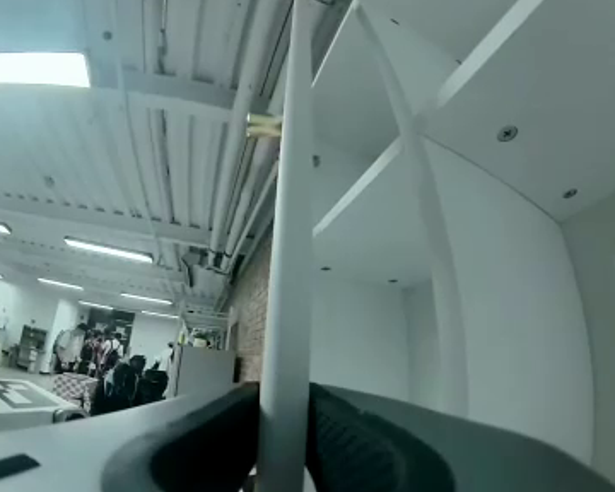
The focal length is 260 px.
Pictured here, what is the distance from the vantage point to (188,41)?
106.7 centimetres

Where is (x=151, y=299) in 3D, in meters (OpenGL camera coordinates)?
(-2.356, -0.800, -3.439)

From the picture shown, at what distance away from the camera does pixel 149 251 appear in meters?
2.970

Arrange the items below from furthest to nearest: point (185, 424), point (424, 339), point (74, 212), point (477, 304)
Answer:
point (74, 212), point (424, 339), point (477, 304), point (185, 424)

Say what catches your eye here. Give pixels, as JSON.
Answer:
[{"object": "hall", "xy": [103, 351]}]

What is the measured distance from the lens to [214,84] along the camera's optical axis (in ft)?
4.295

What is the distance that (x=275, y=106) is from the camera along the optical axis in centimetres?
108.5

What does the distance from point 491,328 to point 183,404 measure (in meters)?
0.140

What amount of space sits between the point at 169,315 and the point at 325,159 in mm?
3895

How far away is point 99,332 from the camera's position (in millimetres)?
3231

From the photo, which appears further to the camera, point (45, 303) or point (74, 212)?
point (45, 303)

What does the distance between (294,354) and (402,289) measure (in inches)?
15.13

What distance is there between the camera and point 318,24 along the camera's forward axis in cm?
76.1

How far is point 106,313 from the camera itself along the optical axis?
3.378 m

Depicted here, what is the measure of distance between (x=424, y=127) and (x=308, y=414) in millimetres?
168

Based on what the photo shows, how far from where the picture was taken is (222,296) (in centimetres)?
370.1

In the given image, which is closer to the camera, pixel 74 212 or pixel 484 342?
pixel 484 342

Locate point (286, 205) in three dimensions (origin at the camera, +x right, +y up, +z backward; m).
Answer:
(-0.009, 0.018, -0.115)
